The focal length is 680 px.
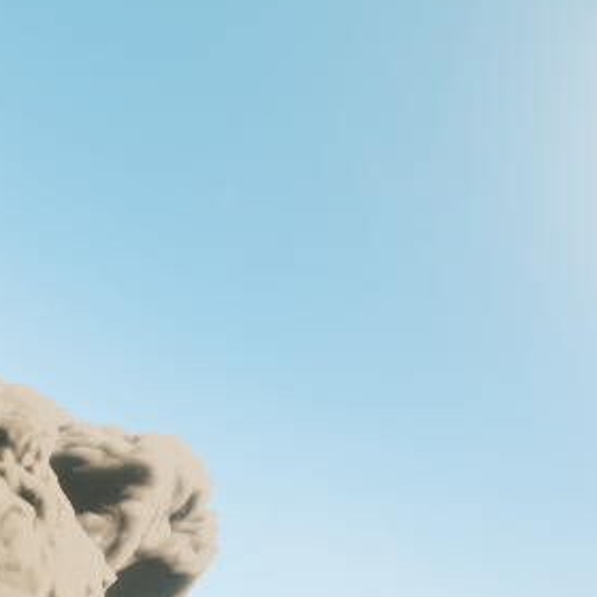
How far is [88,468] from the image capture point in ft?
262

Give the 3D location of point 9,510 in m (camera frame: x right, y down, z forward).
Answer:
(-23.44, 16.37, 58.40)

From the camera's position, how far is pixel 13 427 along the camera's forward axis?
6716 cm

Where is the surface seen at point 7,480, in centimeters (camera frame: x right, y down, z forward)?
(-2498, 1480, 6139)

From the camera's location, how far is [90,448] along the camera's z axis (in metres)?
81.2

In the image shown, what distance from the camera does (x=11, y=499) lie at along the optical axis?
59.3 m

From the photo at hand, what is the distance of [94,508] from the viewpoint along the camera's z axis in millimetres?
78155

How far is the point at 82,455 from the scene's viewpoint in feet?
264

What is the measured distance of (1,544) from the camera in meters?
54.9

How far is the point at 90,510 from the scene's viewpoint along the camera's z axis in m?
77.9

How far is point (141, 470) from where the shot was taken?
273ft
